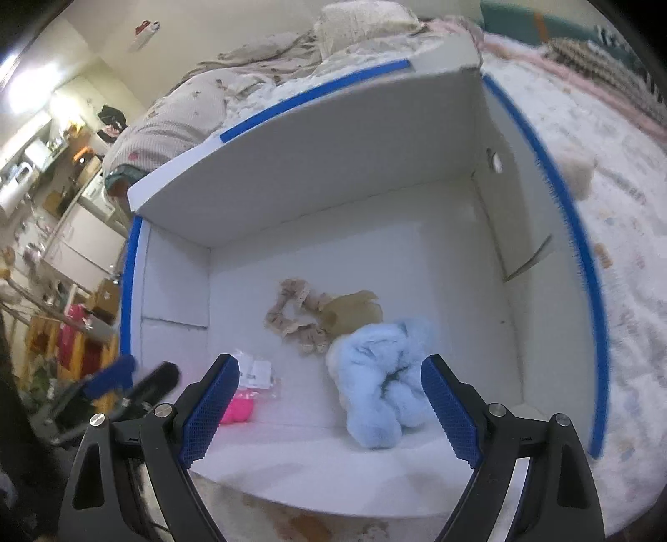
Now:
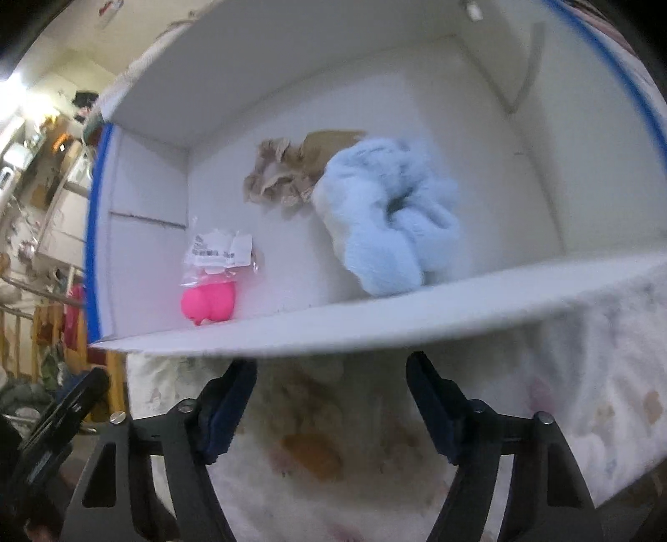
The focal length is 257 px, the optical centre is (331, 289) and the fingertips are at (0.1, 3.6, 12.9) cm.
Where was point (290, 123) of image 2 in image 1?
[310, 261]
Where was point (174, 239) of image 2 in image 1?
[197, 340]
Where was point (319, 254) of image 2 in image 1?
[327, 393]
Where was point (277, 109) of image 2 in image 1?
[299, 240]
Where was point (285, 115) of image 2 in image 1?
[307, 250]
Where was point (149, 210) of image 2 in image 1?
[175, 314]
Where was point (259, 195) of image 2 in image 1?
[279, 330]
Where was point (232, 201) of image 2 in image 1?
[253, 322]
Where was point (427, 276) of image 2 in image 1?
[407, 429]
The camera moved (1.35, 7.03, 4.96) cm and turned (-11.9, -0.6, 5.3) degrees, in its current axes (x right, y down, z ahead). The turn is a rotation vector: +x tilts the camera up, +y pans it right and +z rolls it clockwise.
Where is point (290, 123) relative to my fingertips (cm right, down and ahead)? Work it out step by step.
In image 1: (310, 261)
Lens distortion: too large to triangulate
Depth by eye ≈ 19.2 cm
Right of the camera ≈ -3.7 cm
Down from the camera ≈ -14.7 cm
From the fingertips = (right, down, depth) − fingertips = (-3.7, -14.7, 19.2) − (0.1, 3.6, 12.9) = (-3.8, -18.3, 6.3) cm
Would closing now pinch that exact spot? no
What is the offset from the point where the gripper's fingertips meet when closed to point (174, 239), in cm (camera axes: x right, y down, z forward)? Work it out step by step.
In image 1: (197, 340)
Lens distortion: too large to triangulate
Depth by eye ≈ 23.1 cm
Right of the camera ≈ -16.6 cm
Down from the camera ≈ -5.3 cm
From the fingertips = (right, down, depth) − fingertips = (-16.6, -5.3, 23.1) − (0.1, 3.6, 12.9) = (-16.7, -8.9, 10.2) cm
Would closing now pinch that exact spot? no
